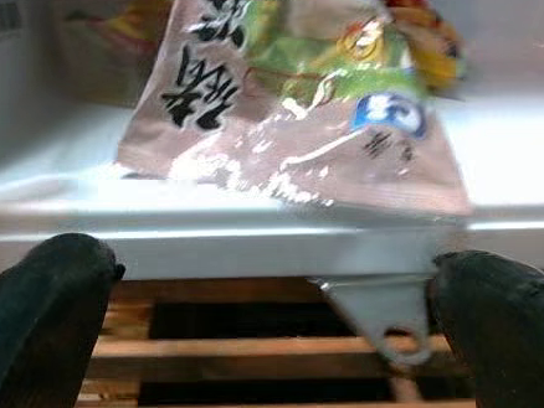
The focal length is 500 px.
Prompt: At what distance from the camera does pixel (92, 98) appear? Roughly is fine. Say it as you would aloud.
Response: twenty-six centimetres

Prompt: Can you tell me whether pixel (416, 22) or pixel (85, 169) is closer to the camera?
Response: pixel (85, 169)

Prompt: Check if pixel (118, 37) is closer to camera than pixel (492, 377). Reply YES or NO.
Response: NO

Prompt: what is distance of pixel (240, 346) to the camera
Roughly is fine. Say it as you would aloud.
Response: twenty centimetres

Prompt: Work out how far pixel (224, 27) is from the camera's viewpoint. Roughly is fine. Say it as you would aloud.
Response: nineteen centimetres

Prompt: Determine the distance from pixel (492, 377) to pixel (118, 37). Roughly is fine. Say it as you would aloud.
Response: twenty-two centimetres

